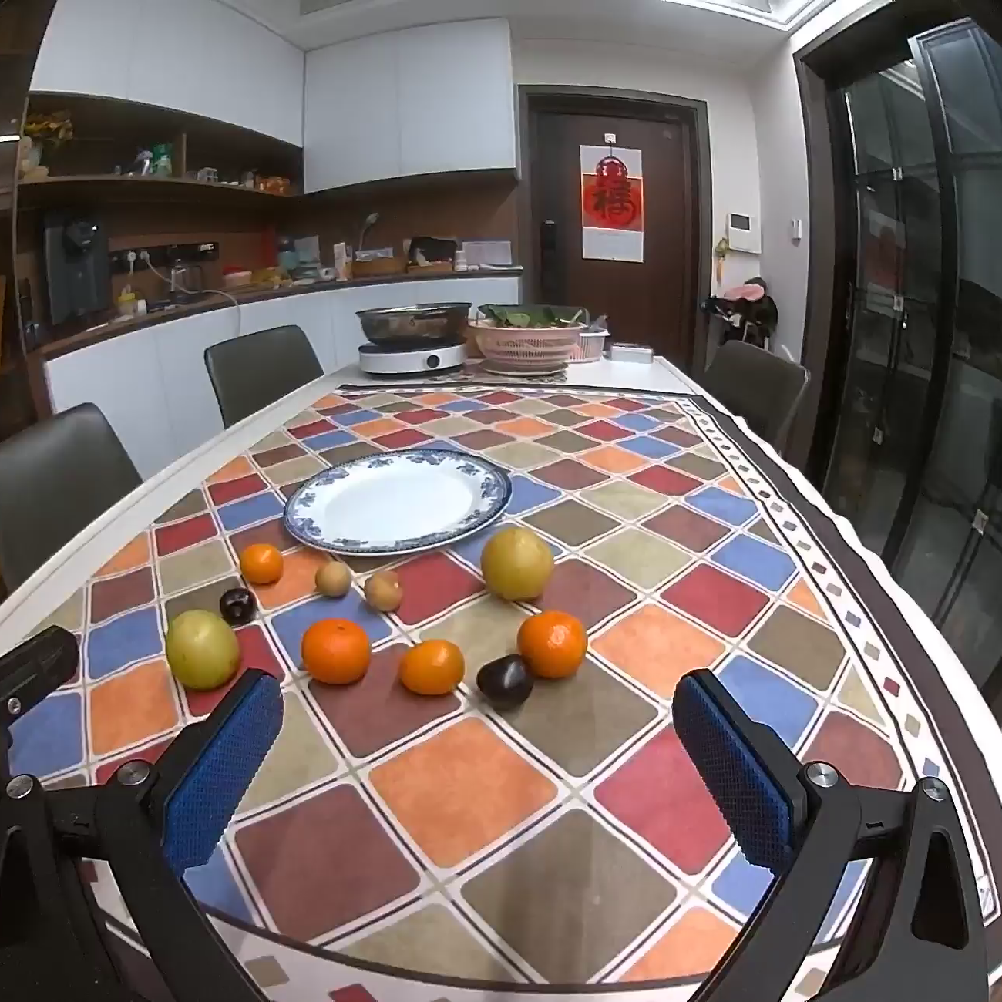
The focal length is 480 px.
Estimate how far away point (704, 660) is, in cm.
26.6
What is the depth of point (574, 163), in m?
1.918
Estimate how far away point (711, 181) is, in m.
1.694
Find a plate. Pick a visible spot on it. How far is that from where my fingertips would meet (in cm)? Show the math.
Where the fingertips would meet: pixel (482, 662), depth ≈ 12.9 cm
Plate: pixel (408, 499), depth ≈ 46.4 cm
Ahead = object depth − fingertip depth = 46.4 − 12.9 = 33.5 cm
Right of the fingertips ≈ -6.9 cm
Down from the fingertips ≈ -6.8 cm
Distance = √(ahead² + right² + down²) = √(33.5² + (-6.9)² + (-6.8)²) = 34.9 cm
